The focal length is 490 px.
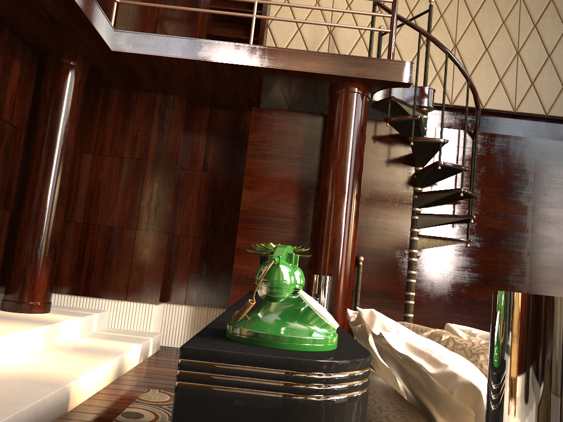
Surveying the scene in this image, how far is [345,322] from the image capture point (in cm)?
346

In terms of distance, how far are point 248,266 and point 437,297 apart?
150 cm

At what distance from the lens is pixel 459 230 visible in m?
3.89

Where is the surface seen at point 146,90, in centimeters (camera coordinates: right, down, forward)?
(-119, -106, 428)

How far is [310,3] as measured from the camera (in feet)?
15.4

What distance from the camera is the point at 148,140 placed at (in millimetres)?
4265

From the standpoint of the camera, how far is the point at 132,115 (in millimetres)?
4289

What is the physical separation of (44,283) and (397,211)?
2713 millimetres

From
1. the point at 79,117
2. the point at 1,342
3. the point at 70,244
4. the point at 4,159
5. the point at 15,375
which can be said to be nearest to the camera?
the point at 15,375

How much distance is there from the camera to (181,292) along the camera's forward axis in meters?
4.35

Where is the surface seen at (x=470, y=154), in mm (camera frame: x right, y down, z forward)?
(1543, -459, 3971)

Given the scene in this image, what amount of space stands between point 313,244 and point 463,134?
60.2 inches

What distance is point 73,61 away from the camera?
12.0 ft

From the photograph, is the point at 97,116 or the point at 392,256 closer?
the point at 392,256

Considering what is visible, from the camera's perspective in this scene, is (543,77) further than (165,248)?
Yes

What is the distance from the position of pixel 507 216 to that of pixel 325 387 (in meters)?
3.80

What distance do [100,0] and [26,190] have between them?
72.6 inches

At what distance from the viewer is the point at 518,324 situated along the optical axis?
0.43 meters

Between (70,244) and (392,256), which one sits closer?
(392,256)

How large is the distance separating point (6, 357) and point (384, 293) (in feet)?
8.48

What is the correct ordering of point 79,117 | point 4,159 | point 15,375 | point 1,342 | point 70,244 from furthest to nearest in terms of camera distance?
point 70,244 → point 79,117 → point 4,159 → point 1,342 → point 15,375

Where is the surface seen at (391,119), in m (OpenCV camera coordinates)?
(0.83, -0.69, 3.69)

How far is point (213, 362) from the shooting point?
0.54m
